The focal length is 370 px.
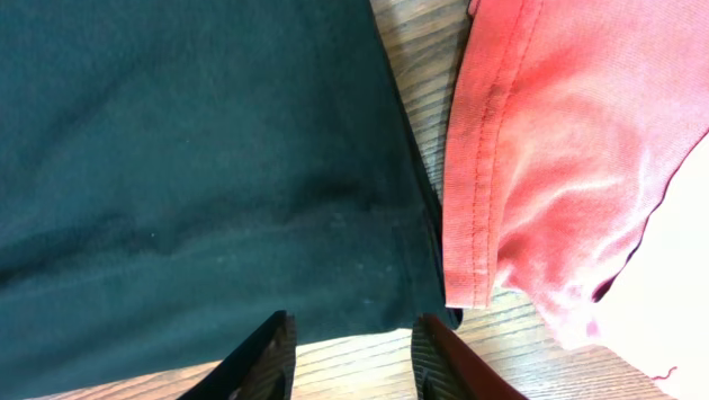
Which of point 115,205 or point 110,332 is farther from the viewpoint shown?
point 110,332

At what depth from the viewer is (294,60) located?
5.27 inches

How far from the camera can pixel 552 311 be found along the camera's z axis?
0.521 feet

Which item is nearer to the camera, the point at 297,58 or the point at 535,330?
the point at 297,58

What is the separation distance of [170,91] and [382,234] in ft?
0.352

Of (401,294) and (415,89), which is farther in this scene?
(401,294)

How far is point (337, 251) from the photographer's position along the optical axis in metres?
0.176

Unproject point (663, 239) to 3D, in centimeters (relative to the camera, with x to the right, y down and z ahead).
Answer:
(12.5, 1.6, 14.7)

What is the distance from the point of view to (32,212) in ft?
0.597

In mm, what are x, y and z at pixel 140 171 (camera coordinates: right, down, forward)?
(-97, -13, 164)

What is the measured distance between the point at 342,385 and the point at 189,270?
0.120 m

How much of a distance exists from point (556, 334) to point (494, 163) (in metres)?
0.088

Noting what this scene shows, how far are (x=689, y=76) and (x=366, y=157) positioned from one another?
0.368 feet

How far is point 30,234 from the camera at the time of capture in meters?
0.189

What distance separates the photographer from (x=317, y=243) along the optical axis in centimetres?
17.5

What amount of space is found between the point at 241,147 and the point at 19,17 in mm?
92

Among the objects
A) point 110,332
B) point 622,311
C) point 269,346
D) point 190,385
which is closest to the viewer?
point 269,346

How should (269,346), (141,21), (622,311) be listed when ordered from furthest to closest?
(622,311) > (141,21) > (269,346)

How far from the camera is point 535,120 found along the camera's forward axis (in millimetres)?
124

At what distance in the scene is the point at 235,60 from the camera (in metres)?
0.136

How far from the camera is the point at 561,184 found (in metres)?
0.135

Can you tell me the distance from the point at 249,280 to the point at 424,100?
126 mm

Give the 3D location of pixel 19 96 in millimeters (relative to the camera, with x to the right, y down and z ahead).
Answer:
(-140, -43, 150)
